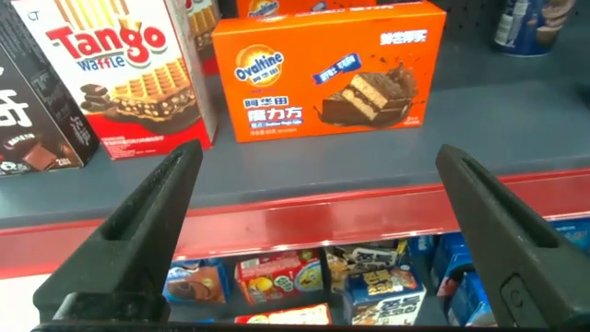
**What's the depth of the red-and-white waffle box at pixel 120,75 in this frame? A rough figure will do.**
223 millimeters

**Give me the range from the camera to the chocolate-wafer box at pixel 323,75. A rough figure will do.**
241 millimeters

**Answer this for the image: the spot at 285,36 closer to the camera than the spot at 520,96? Write 1 for yes and 0 for no.**
1

**distance from camera to the grey shelf at pixel 276,165? A rough figure will do.**
252 millimeters

**Now find how far the chocolate-wafer box at pixel 323,75 is from the red-and-white waffle box at pixel 120,75. A rough figure will do.**
155 millimeters

**how far away is the grey shelf at pixel 276,165 from the spot at 132,101
A rough figure will do.**
125 millimeters

**which is deeper the spot at 419,113 or the spot at 547,88**
The spot at 547,88

